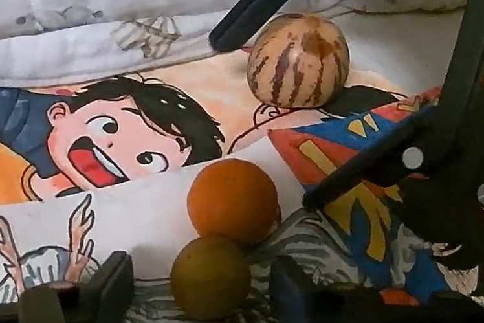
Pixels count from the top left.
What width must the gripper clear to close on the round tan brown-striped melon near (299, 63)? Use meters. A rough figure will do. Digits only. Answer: 0.05
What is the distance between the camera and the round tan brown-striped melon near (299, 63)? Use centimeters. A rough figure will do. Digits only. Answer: 22
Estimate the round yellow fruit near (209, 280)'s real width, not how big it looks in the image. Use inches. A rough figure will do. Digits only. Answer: 1
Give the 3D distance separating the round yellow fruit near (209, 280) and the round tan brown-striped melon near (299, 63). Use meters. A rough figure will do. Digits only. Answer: 0.12
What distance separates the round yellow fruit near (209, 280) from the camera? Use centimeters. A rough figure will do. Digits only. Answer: 15
